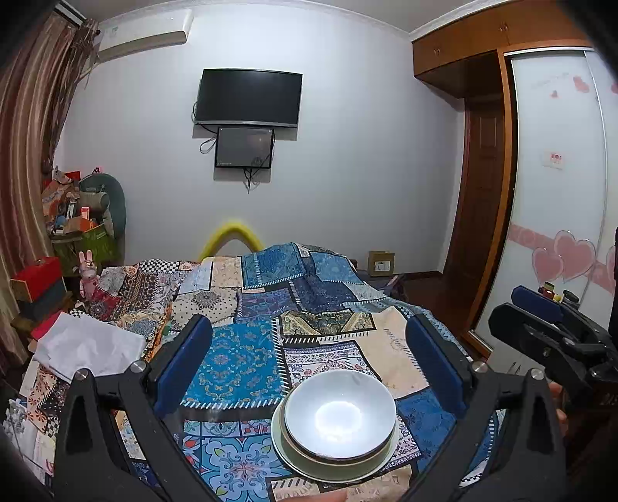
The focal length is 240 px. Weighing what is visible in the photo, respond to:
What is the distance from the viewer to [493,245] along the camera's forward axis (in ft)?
3.715

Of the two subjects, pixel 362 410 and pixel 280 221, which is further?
pixel 280 221

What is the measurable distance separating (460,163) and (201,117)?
2.434 meters

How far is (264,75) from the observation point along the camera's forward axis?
1.328 metres

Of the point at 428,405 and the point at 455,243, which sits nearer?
the point at 428,405

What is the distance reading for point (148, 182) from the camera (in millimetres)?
1410

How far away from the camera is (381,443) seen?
202mm

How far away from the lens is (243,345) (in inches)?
19.10

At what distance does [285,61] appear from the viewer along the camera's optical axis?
4.527 feet

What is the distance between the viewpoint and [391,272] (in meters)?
1.787

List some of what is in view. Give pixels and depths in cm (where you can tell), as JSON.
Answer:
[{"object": "patchwork cloth", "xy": [247, 359], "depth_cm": 44.8}, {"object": "wardrobe", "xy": [556, 193]}, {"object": "pale green plate", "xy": [297, 462]}, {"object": "white bowl", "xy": [340, 411], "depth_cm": 29.1}]

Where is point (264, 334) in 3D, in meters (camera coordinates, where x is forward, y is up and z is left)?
(0.509, -0.193, 0.104)

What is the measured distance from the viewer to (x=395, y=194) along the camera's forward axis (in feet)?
6.471

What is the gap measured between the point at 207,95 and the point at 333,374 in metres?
1.744

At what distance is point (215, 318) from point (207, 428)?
1.441ft

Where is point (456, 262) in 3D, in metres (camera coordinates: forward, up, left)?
(2.139, -0.131, -1.529)

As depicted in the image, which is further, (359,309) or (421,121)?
(421,121)

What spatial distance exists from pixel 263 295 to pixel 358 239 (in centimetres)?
133.3
